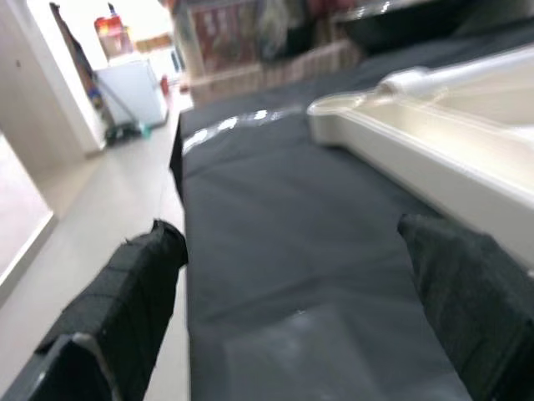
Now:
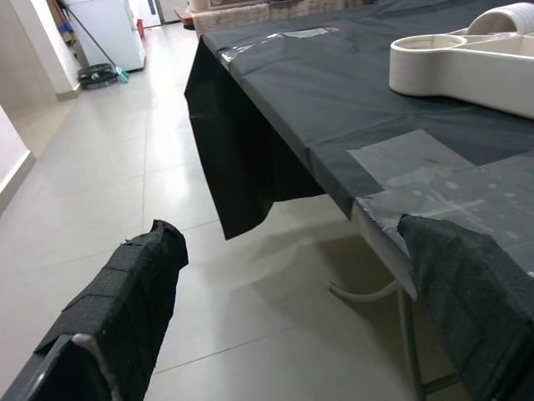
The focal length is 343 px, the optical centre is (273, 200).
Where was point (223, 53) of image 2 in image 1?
[184, 142]
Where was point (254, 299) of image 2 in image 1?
hidden
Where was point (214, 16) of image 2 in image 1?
[208, 83]
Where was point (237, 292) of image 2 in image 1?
hidden
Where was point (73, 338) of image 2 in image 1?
on the gripper
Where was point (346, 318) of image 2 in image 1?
out of view
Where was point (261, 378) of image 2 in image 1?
out of view
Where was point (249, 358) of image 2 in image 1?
out of view
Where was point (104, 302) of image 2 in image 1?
on the gripper
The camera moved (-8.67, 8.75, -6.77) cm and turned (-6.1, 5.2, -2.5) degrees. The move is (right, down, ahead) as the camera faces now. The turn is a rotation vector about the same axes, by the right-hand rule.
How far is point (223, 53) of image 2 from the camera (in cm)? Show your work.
In image 1: (184, 142)
Lens distortion: small
Without the rotation = (184, 142) rotated by (6.1, -5.2, 2.5) degrees = (151, 97)
Shift in x = 151 - 223 = -72 px
Pixels from centre = 151 - 273 = -122 px
Depth = (focal length * move right - pixels from centre * move ahead) / shift = (343 * (-8.67) - (-122) * (-6.77)) / (-72) = (-2973.81 - 825.94) / (-72) = -3799.75 / (-72) = 52.8 cm
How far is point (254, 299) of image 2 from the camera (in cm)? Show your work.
In image 1: hidden, so can't triangulate
Depth by eye ~ 97.6 cm
